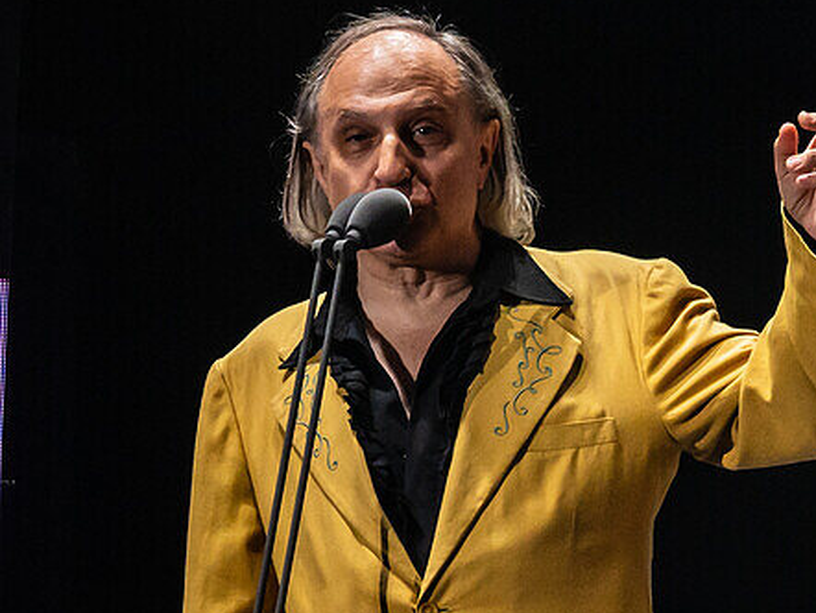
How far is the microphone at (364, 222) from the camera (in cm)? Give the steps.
Edges: (328, 233), (410, 203)
Actual size across the view ≈ 8.8 cm
Size in pixels = √((410 - 328)² + (233 - 203)²) = 87 px
Focal length ≈ 5090 px
Depth = focal length × actual size / size in pixels = 5090 × 8.8 / 87 = 514.9 cm
